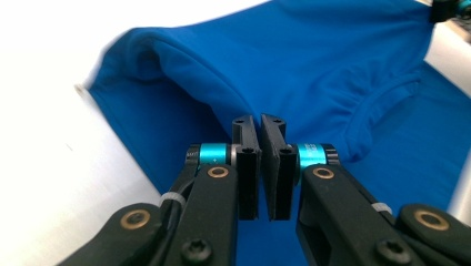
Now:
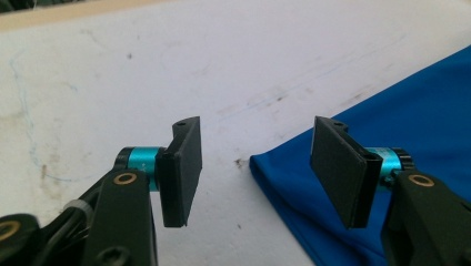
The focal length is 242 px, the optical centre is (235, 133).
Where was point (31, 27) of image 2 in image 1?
out of view
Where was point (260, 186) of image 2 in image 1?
[100, 110]
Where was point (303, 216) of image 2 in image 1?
[140, 135]
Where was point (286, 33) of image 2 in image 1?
out of view
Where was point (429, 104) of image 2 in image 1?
[287, 41]
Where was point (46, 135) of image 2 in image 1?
out of view
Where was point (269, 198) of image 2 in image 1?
[107, 121]
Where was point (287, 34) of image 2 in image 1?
out of view
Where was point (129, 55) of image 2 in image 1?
out of view
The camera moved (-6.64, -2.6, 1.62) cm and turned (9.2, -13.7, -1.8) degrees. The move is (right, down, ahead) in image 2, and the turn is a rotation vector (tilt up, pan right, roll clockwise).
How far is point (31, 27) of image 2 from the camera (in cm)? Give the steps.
In image 1: out of view, so can't triangulate
Estimated depth ≈ 25.2 cm
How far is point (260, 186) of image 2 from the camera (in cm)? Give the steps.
In image 1: (100, 110)
Lens distortion: small
Without the rotation = (100, 110) rotated by (-9.2, 13.7, 1.8) degrees = (169, 146)
Parallax in x = 169 − 260 = -91 px
Pixels from centre = 169 − 235 = -66 px
Depth = (focal length × move right − pixels from centre × move ahead) / parallax = (242 × (-6.64) − (-66) × 1.62) / (-91) = (-1606.88 − (-106.92)) / (-91) = -1499.96 / (-91) = 16.5 cm
